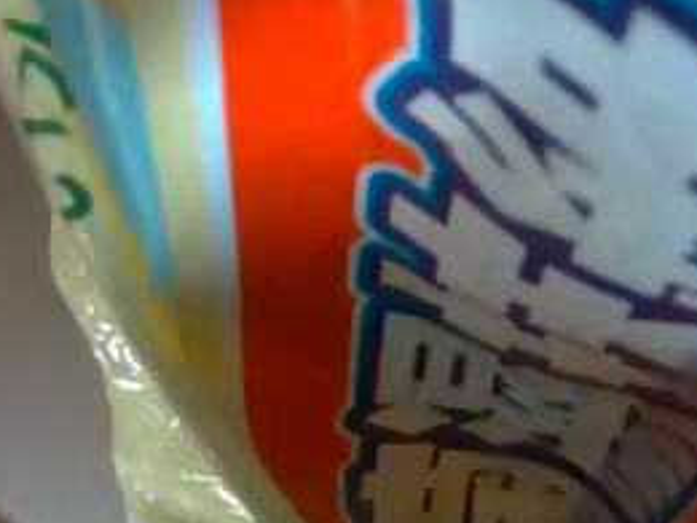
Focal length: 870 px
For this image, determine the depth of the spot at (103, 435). Around 22.8 cm.
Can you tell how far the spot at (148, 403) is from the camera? Around 21.9 cm.
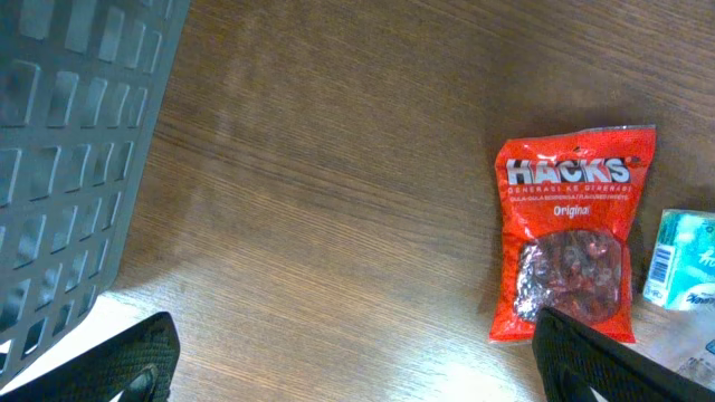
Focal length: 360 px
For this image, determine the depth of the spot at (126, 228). Around 29.4 cm.
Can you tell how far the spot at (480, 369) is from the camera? Around 31.4 cm.
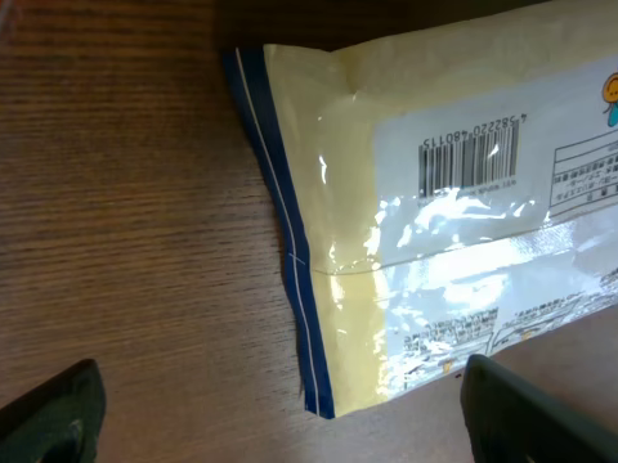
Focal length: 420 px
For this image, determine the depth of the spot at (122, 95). Around 9.2 cm.
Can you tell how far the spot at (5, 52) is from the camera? Around 8.0 cm.
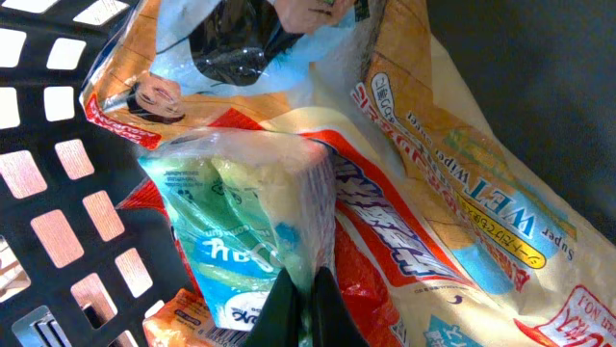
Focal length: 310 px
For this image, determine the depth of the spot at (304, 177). Around 7.5 cm.
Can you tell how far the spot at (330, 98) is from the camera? Around 7.1 cm.
